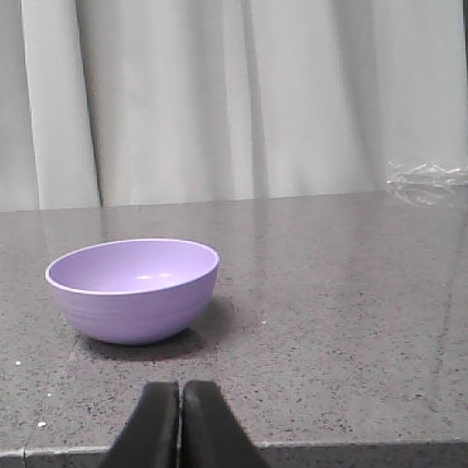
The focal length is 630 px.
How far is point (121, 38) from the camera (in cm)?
90.8
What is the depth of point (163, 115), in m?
0.923
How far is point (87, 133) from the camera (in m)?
0.915
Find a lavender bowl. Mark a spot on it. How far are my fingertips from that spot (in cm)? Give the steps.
Where the fingertips would meet: at (180, 428), depth ≈ 12.0 cm
Lavender bowl: at (116, 275), depth ≈ 53.0 cm
Ahead = object depth − fingertip depth = 53.0 − 12.0 = 41.0 cm
Right of the fingertips ≈ -5.4 cm
Down from the fingertips ≈ -2.7 cm
Total distance = √(ahead² + right² + down²) = √(41.0² + (-5.4)² + (-2.7)²) = 41.4 cm
